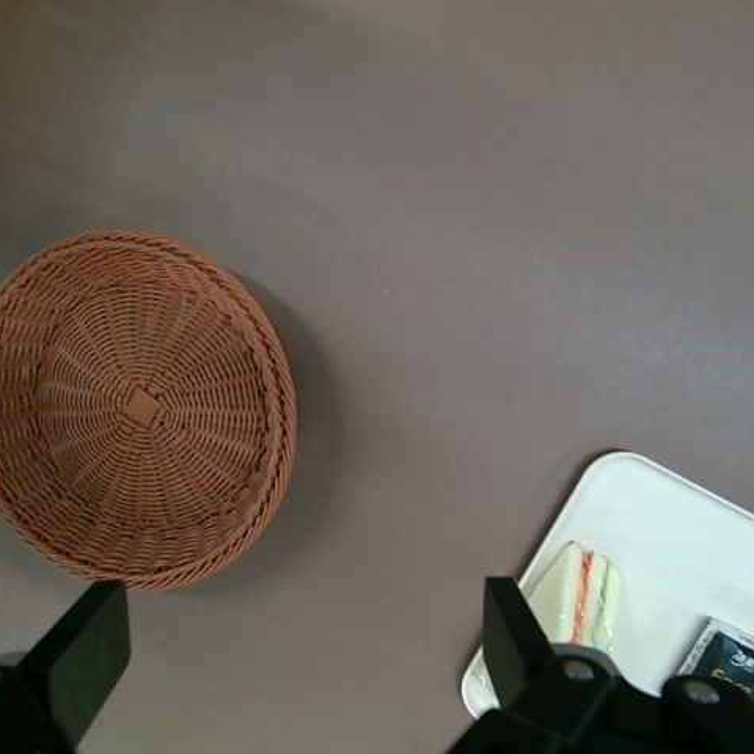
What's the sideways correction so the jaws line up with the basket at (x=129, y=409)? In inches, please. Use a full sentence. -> With respect to the gripper tips, the lateral displacement of the basket at (x=129, y=409) is 8.1 inches left.
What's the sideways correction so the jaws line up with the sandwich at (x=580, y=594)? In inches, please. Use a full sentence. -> With respect to the gripper tips, the lateral displacement of the sandwich at (x=580, y=594) is 6.7 inches right.
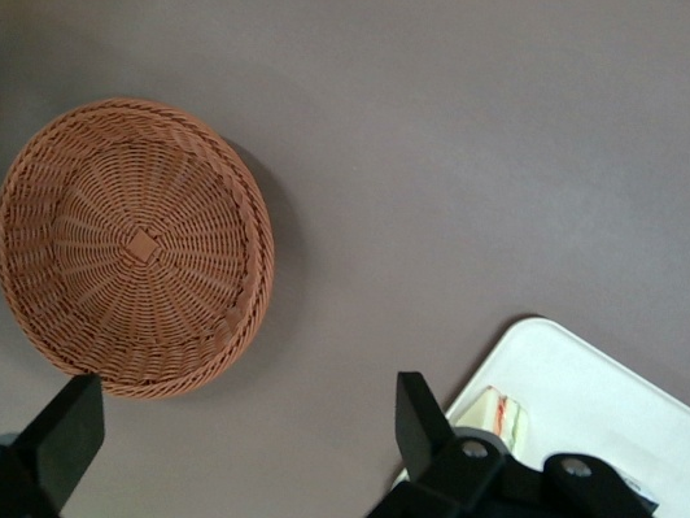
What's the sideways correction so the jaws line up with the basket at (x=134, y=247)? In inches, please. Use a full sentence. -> With respect to the gripper tips, the lateral displacement of the basket at (x=134, y=247) is 6.8 inches left.
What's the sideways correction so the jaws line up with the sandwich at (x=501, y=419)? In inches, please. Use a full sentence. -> With respect to the gripper tips, the lateral displacement of the sandwich at (x=501, y=419) is 7.8 inches right.
